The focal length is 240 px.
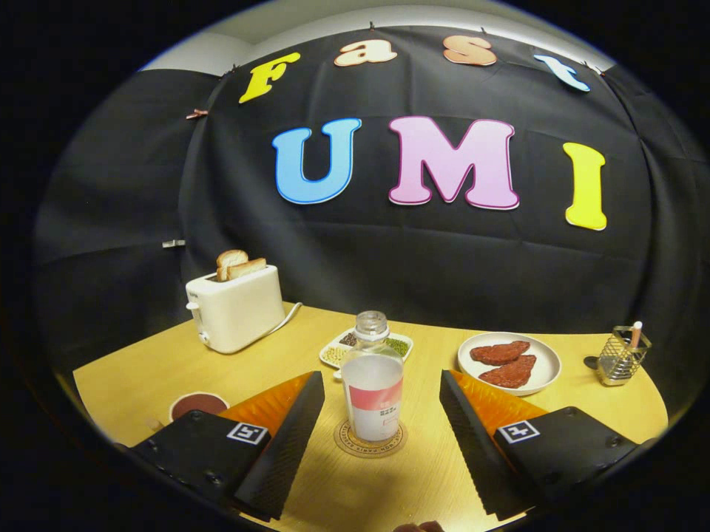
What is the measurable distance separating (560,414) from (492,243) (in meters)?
0.579

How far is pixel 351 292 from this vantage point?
718 millimetres

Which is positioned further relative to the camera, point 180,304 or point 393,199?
point 180,304

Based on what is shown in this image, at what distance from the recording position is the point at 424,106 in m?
0.527

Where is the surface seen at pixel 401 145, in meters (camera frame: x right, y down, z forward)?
(0.114, -0.379, 0.578)

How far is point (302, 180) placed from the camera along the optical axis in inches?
27.75

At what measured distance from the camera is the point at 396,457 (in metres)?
0.182

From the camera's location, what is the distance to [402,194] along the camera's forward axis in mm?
605

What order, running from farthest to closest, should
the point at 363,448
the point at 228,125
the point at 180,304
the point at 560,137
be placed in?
the point at 180,304
the point at 228,125
the point at 560,137
the point at 363,448

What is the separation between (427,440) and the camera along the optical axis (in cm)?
20.2

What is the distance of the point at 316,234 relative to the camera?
723 millimetres

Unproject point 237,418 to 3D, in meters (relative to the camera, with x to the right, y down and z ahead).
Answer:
(-0.058, 0.078, 0.080)

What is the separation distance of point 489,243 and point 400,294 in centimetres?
29.2

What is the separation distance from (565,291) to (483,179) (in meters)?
0.426

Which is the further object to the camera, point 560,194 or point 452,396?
point 560,194

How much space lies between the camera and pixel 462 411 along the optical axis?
0.085 m

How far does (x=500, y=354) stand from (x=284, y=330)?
48.0 centimetres
